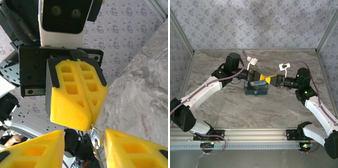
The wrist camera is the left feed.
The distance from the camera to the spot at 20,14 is 0.18 m.
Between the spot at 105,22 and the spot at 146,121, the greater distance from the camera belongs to the spot at 105,22.
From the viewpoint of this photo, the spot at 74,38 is 0.14 m away.
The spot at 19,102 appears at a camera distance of 0.76 m.
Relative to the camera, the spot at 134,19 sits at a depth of 0.75 m.
